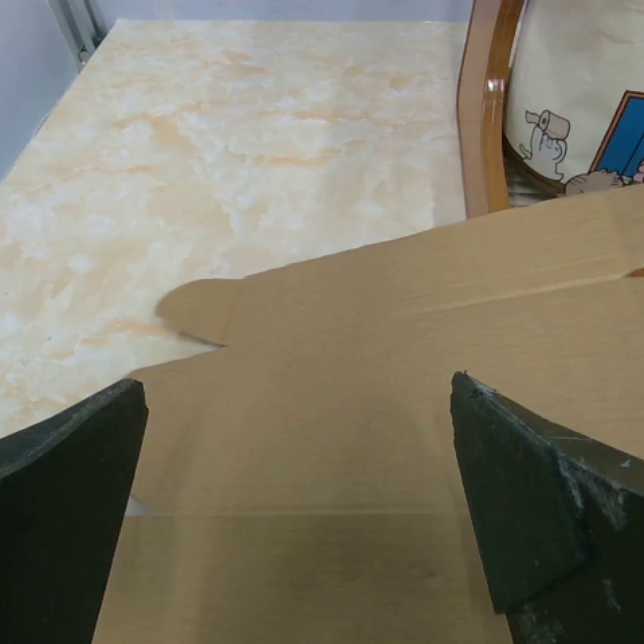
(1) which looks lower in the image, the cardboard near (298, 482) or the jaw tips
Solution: the cardboard near (298, 482)
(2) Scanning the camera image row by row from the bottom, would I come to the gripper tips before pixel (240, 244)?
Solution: yes
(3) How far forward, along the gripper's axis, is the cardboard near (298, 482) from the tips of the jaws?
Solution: 0.9 centimetres
